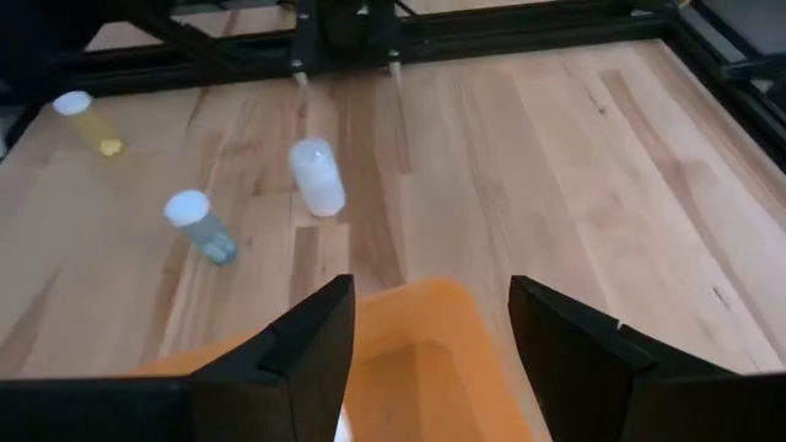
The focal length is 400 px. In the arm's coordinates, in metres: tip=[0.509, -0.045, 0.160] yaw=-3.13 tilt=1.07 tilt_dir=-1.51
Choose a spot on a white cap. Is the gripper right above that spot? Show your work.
White cap: at (187, 209)
Where the gripper would land: (446, 434)
Error right in the picture ≈ -0.165 m
Error up in the picture ≈ 0.125 m
Picture right, in the arm's axes = (cos(yaw), sin(yaw)) = (cos(-3.13), sin(-3.13)) = (-1.000, -0.012)
Picture up, in the arm's axes = (-sin(yaw), cos(yaw)) = (0.012, -1.000)
Move = error right × picture right + error up × picture up = -0.165 × (-1.000, -0.012) + 0.125 × (0.012, -1.000) = (0.167, -0.123) m
Target = tip + move = (0.509, -0.045) + (0.167, -0.123) = (0.676, -0.168) m
Length of the move = √(0.167² + (-0.123)²) = 0.207 m
Lined up (within 0.02 m)? 0.207 ≥ 0.02, so no
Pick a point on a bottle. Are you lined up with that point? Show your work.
Bottle: at (71, 103)
Where the gripper would land: (446, 434)
Error right in the picture ≈ -0.317 m
Error up in the picture ≈ 0.258 m
Picture right, in the arm's axes = (cos(yaw), sin(yaw)) = (cos(-3.13), sin(-3.13)) = (-1.000, -0.012)
Picture up, in the arm's axes = (-sin(yaw), cos(yaw)) = (0.012, -1.000)
Move = error right × picture right + error up × picture up = -0.317 × (-1.000, -0.012) + 0.258 × (0.012, -1.000) = (0.320, -0.254) m
Target = tip + move = (0.509, -0.045) + (0.320, -0.254) = (0.829, -0.299) m
Length of the move = √(0.320² + (-0.254)²) = 0.409 m
Lined up (within 0.02 m)? 0.409 ≥ 0.02, so no
